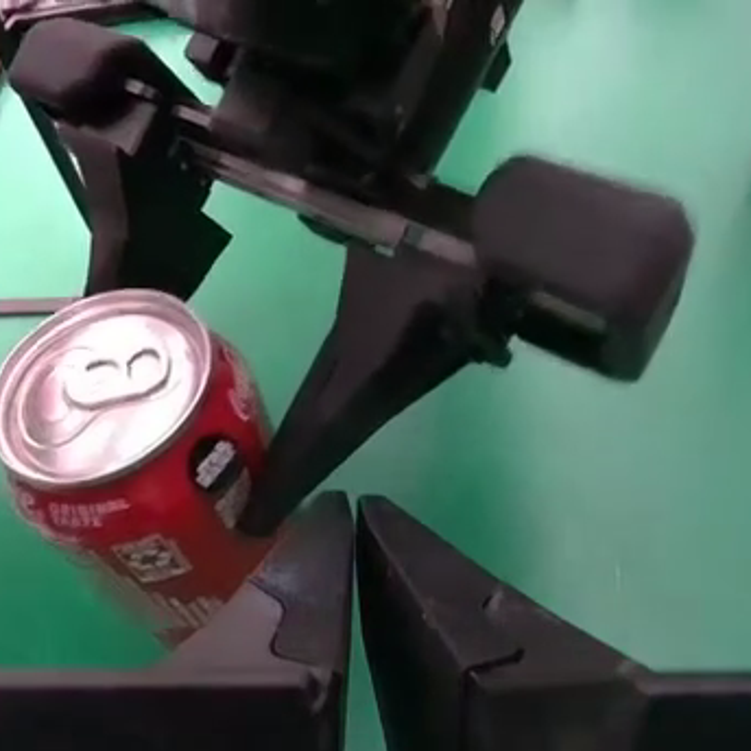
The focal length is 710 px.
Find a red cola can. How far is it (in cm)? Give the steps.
Location: (129, 428)
Edge pixels: (57, 544), (233, 350)
Size in the image = sqrt((233 - 57)**2 + (544 - 350)**2) = 262 px
Physical size ~ 5.9 cm
Depth = focal length * physical size / size in the image = 710 * 5.9 / 262 = 16.0 cm
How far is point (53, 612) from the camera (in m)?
0.264
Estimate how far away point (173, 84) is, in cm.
20.2
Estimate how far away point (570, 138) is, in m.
0.377
